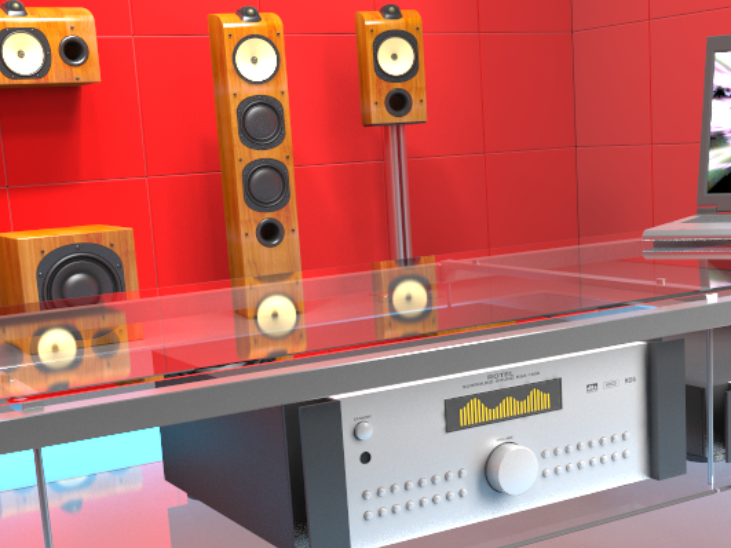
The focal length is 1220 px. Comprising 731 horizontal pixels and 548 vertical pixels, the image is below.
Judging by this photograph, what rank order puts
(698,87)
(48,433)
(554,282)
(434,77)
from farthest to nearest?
(434,77)
(698,87)
(554,282)
(48,433)

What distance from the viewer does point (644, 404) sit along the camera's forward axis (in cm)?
121

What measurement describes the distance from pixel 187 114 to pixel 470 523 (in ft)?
12.1

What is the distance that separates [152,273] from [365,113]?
3.23ft

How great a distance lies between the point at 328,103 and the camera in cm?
490

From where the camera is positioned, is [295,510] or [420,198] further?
[420,198]

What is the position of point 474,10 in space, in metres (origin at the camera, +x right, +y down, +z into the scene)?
(0.46, -1.10, 5.20)

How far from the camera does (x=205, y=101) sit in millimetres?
4649

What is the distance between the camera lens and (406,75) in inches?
174

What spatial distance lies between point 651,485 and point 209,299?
1.69ft

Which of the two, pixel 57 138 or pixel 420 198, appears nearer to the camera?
pixel 57 138

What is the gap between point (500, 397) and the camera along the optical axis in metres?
1.13

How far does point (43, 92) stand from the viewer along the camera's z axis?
4.36 metres

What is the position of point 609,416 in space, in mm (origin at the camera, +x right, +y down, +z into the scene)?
(241, 141, 1193)

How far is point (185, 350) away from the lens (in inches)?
40.1

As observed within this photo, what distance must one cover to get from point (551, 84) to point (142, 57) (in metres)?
1.85

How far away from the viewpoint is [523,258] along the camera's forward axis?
61.8 inches

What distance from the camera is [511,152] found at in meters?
5.34

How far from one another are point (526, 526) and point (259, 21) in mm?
3252

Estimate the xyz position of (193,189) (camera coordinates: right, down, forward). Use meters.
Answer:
(-0.64, -0.31, 4.65)

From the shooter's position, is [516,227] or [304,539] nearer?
[304,539]

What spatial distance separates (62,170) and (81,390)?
3.65m

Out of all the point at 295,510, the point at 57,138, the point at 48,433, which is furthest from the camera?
the point at 57,138
